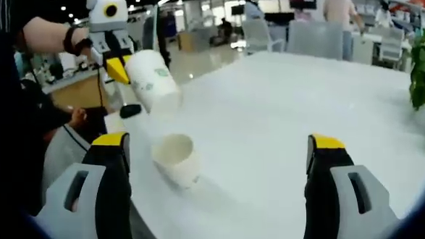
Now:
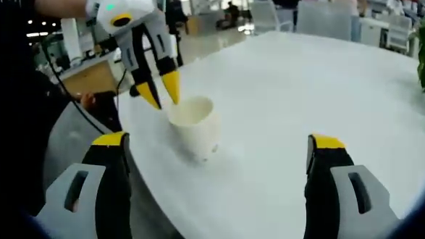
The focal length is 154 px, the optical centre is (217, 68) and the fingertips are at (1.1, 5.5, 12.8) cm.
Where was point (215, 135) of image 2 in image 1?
[197, 169]
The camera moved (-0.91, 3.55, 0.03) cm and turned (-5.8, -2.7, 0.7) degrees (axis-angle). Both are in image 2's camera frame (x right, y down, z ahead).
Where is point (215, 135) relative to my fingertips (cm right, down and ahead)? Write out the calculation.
Same point in image 1: (197, 169)
Lens distortion: too large to triangulate
Estimated depth ≈ 22.2 cm
Right of the camera ≈ -0.3 cm
Down from the camera ≈ 10.2 cm
From the fingertips = (right, down, depth) − fingertips = (-0.3, 10.2, 22.2) − (1.1, 5.5, 12.8) = (-1.4, 4.7, 9.4) cm
Is that point where the fingertips would close? no
